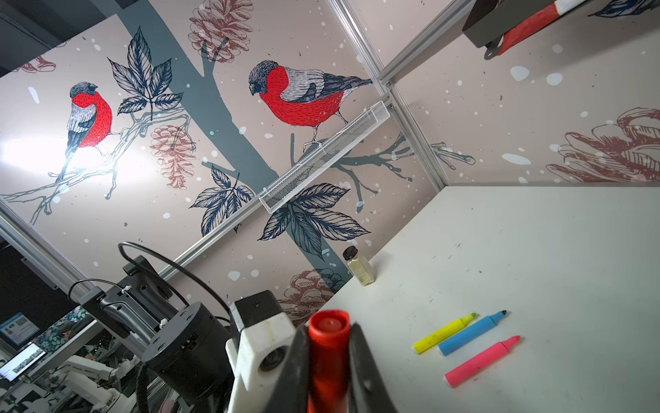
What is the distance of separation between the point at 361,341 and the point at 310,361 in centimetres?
1.9

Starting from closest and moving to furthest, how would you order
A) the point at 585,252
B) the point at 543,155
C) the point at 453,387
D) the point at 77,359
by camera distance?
the point at 453,387
the point at 585,252
the point at 543,155
the point at 77,359

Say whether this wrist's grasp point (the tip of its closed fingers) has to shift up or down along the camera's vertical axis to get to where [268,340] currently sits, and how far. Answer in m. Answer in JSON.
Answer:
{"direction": "down", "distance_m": 0.026}

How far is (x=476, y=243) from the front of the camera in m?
0.523

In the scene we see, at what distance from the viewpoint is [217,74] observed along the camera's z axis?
0.669 m

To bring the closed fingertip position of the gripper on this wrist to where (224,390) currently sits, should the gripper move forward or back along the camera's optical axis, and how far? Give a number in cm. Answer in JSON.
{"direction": "forward", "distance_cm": 12.0}

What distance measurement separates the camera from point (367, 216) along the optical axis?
816 millimetres

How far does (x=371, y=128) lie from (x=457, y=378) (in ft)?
1.932

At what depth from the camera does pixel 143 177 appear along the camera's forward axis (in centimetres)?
63.5

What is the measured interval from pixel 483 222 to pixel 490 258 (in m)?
0.118

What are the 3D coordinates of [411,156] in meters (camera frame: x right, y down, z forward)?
(0.301, -0.159, 0.845)

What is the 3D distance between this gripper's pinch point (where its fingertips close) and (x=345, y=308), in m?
0.588

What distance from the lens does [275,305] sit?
0.534ft

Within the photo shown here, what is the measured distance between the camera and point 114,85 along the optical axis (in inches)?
23.87

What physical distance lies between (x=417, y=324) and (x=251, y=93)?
0.711m

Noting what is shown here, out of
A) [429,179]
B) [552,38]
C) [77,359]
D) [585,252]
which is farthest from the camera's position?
[77,359]

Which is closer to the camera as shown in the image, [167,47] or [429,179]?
[167,47]

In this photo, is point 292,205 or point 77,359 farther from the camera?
point 77,359

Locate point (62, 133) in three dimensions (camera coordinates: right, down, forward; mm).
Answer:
(-669, -163, 582)

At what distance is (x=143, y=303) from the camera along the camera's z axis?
0.337 meters

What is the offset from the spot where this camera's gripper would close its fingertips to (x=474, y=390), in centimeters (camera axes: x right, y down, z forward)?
(20.3, 19.3, 22.7)

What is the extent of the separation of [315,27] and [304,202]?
0.520m

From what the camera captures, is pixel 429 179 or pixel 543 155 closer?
pixel 543 155

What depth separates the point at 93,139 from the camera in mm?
600

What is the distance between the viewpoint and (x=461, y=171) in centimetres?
76.5

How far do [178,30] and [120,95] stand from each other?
22.7 centimetres

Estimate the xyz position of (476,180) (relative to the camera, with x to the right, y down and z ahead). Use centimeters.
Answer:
(46.8, -6.5, 73.7)
